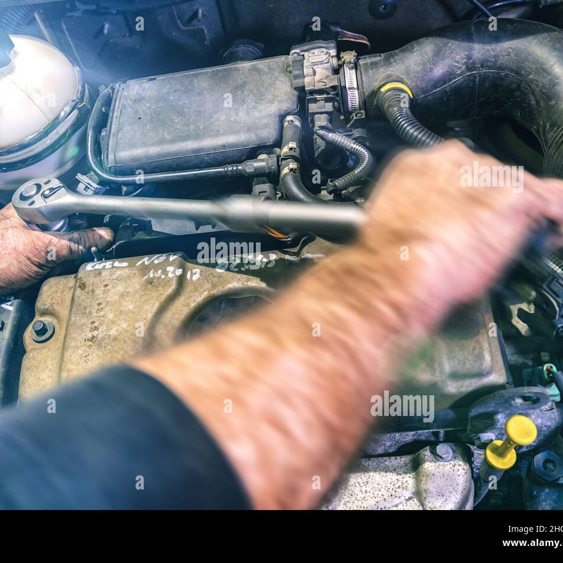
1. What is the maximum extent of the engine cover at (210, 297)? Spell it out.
Forty-two centimetres.
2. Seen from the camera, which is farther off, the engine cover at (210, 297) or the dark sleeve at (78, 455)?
The engine cover.
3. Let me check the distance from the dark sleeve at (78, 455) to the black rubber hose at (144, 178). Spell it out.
Thirty-five centimetres.
